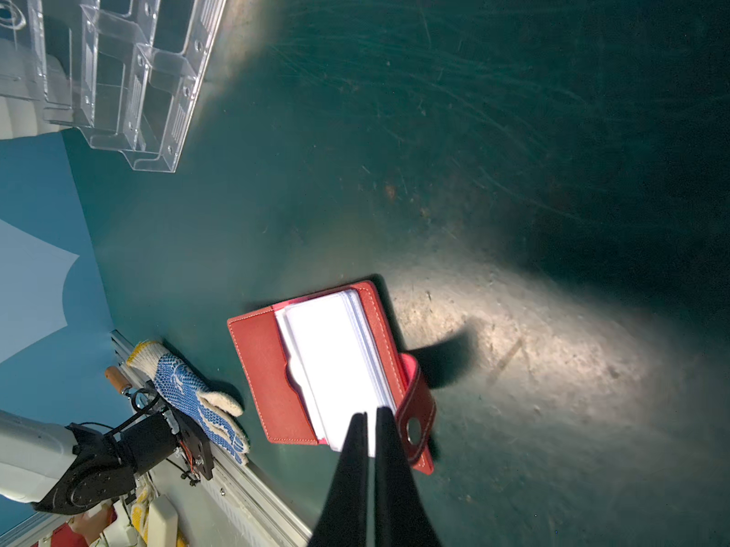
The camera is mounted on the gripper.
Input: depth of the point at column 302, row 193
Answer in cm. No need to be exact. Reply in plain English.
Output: The depth of the point at column 302, row 193 is 18cm.
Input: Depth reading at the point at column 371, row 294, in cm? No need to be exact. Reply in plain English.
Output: The camera depth at the point at column 371, row 294 is 16cm.
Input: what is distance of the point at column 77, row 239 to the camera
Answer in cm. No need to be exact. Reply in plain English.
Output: From where the picture was taken, the point at column 77, row 239 is about 55cm away.
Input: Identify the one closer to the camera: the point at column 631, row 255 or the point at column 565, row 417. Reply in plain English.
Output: In the comparison between the point at column 631, row 255 and the point at column 565, row 417, the closer to the camera is the point at column 631, row 255.
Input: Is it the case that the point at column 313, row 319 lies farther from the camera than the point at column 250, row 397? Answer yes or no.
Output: No
